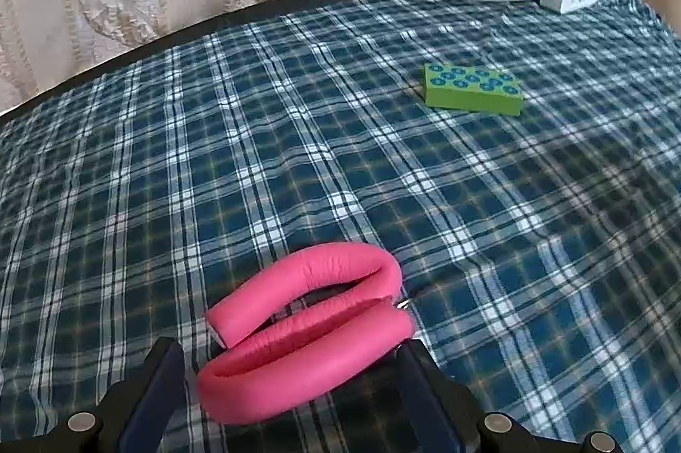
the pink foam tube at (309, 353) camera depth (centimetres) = 11.2
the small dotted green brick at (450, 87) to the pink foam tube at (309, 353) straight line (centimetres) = 17.2
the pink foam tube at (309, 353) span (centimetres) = 7.7
